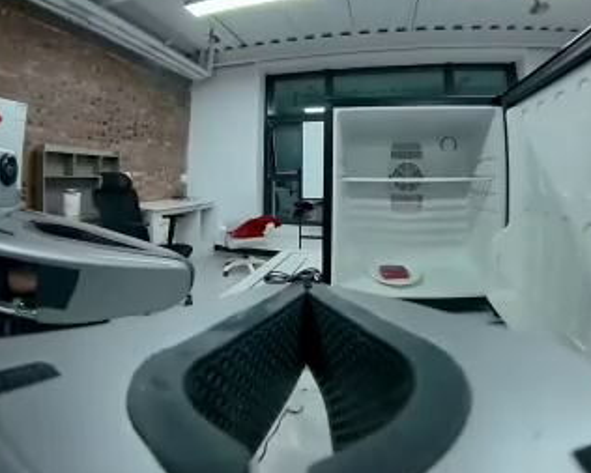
(1) Where in the image can you see the plate?
Solution: (395, 273)
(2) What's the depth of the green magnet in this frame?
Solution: No green magnet in view, so I can't say.
(3) I'm checking: the surface at (287, 328) further than 18 cm from the camera? (Y/N)
Solution: N.
(4) In terms of distance to the camera, which is greater: the surface at (217, 288) or the surface at (389, 240)?
Solution: The surface at (217, 288).
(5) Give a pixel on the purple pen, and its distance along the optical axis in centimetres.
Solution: I'd need a view that shows the purple pen, and this one doesn't.
